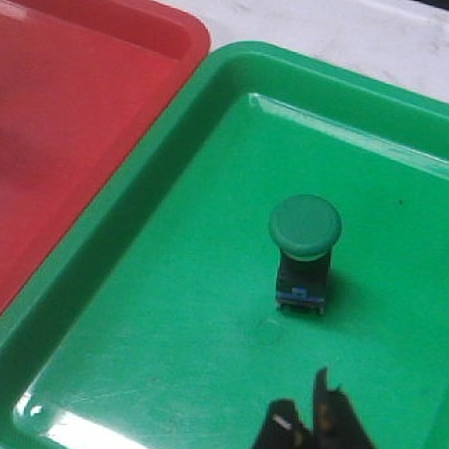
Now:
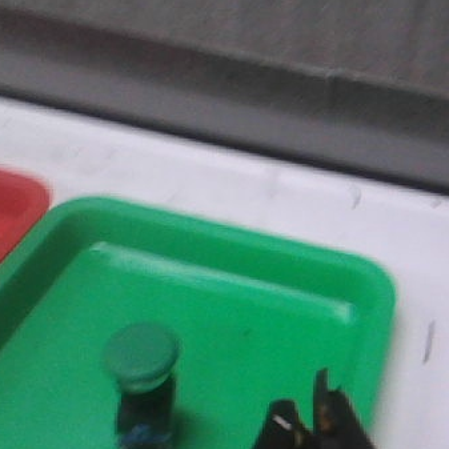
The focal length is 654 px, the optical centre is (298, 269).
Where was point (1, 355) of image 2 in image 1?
[171, 197]
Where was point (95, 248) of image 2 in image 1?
[252, 98]
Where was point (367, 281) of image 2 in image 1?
out of view
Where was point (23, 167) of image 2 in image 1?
[184, 0]
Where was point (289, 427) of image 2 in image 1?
on the gripper
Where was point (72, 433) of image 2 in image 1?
[235, 280]
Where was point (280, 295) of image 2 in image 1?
[437, 163]
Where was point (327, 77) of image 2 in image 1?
out of view
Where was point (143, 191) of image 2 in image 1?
[302, 35]
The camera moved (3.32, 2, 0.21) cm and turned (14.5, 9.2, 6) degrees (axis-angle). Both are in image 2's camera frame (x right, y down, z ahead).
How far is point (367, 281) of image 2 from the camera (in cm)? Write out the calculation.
Same point in image 1: out of view, so can't triangulate
Depth ≈ 45.9 cm
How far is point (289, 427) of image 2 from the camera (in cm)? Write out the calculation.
Same point in image 1: it moves with the camera, so can't triangulate
Depth ≈ 9.8 cm
